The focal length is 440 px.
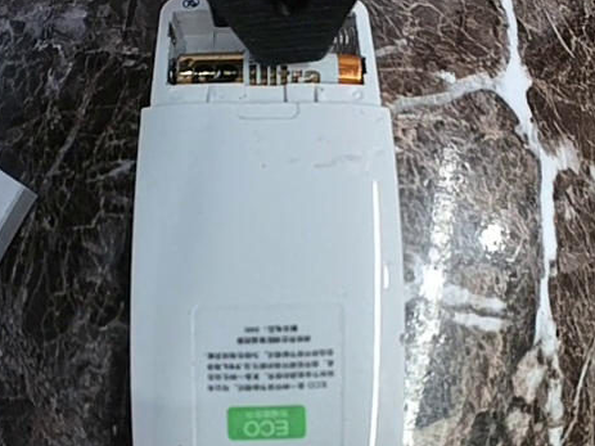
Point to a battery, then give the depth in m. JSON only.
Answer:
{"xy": [211, 67], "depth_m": 0.094}

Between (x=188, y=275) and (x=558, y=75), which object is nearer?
(x=188, y=275)

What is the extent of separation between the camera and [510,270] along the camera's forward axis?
110 mm

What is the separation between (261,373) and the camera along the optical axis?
0.08m

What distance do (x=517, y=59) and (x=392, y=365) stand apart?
0.10 metres

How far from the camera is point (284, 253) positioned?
0.276ft

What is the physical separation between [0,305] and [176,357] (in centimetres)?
5.5

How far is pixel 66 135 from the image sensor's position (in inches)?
4.03

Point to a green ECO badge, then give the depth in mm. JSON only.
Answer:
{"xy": [266, 423], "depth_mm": 77}

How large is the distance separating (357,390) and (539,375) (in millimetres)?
63

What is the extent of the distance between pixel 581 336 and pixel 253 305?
0.10 meters

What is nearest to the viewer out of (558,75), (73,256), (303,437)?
(303,437)

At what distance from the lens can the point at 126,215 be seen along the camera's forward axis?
0.331ft

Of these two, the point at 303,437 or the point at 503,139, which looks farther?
the point at 503,139

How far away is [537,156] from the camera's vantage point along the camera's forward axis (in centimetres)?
11.7

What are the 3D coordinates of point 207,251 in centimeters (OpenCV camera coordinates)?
(-1.7, 0.5, 8.3)

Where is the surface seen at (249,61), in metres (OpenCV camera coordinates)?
(-0.010, -0.036, 0.093)

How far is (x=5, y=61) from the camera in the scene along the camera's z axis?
104 millimetres

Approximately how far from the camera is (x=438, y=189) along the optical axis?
4.37 inches
